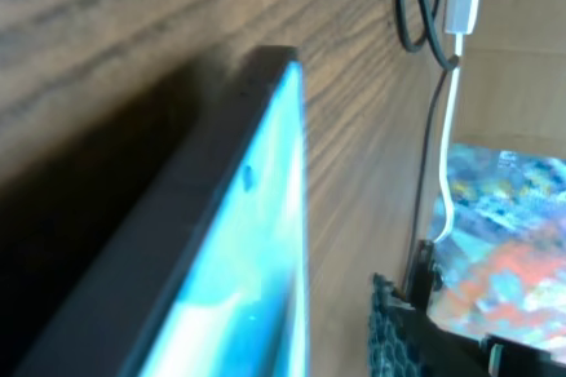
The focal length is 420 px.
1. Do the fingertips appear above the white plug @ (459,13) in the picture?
no
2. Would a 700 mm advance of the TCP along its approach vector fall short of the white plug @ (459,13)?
no
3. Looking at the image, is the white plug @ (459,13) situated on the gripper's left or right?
right
